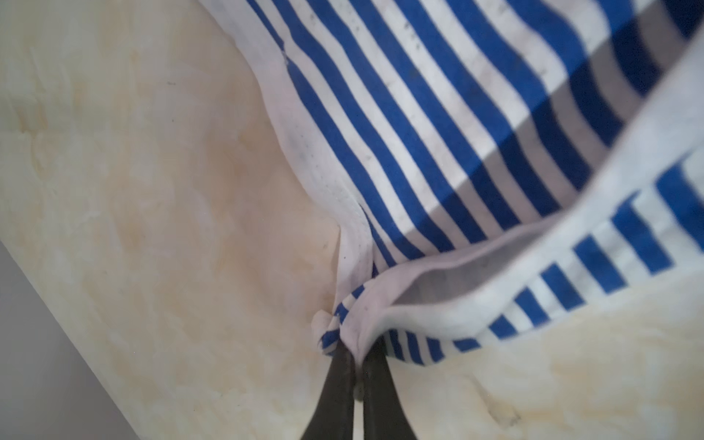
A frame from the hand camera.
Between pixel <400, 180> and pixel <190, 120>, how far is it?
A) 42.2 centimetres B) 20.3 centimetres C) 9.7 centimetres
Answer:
C)
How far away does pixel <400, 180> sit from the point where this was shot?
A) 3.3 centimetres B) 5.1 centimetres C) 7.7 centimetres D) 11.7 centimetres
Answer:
C)
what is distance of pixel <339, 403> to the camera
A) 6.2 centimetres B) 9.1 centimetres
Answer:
A)
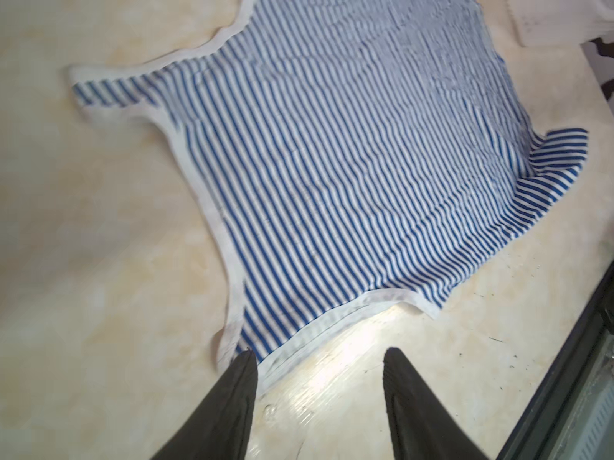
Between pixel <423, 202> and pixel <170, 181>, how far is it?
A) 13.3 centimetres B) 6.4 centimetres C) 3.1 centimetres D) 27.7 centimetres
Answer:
D)
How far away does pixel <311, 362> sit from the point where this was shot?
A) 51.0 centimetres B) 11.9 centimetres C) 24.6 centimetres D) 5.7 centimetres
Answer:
C)
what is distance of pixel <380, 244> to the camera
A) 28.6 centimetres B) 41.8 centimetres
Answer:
A)
